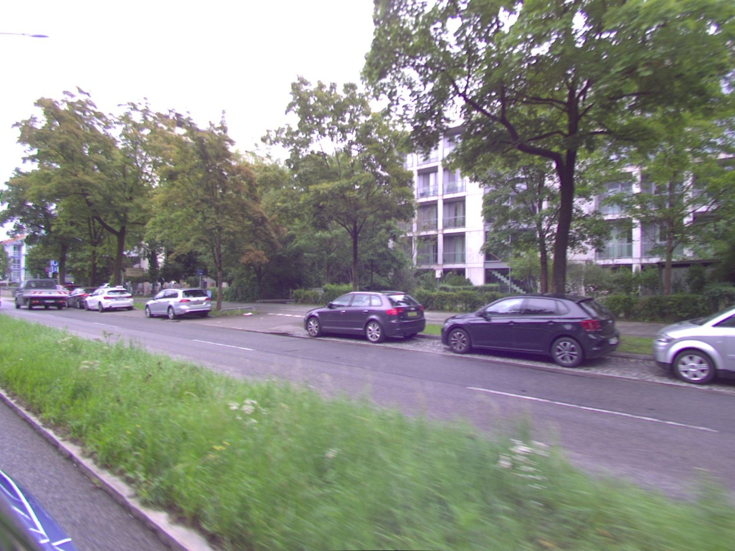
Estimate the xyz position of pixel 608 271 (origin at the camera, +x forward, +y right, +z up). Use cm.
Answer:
(2662, 1434, 25)

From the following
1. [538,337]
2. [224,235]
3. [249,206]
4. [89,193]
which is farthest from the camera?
[89,193]

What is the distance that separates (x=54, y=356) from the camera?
733cm

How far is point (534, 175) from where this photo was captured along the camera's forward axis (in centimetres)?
2020

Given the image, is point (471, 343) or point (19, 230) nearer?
point (471, 343)

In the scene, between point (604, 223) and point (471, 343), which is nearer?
point (471, 343)

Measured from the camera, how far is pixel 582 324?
348 inches

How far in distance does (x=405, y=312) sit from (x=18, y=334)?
895 centimetres

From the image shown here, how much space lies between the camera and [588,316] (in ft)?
29.2

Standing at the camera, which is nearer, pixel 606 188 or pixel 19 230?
pixel 606 188

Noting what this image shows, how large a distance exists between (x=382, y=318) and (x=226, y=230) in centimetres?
1777

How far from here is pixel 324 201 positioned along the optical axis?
15.7 meters

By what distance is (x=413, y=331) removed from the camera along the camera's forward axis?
41.6 feet

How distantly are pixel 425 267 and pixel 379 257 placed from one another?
9.55 metres

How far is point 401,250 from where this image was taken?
1554 inches

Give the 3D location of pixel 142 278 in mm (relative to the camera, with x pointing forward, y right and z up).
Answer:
(56199, -26879, -374)

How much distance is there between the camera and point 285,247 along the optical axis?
3376 cm

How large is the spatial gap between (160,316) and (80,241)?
2822cm

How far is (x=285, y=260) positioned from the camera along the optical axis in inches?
1347

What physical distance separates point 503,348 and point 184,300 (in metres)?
16.4

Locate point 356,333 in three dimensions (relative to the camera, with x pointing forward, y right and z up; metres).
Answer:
(13.15, -0.30, -1.61)

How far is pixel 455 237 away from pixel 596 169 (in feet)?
78.7

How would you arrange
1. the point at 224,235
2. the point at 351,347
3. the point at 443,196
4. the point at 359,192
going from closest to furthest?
the point at 351,347 → the point at 359,192 → the point at 224,235 → the point at 443,196
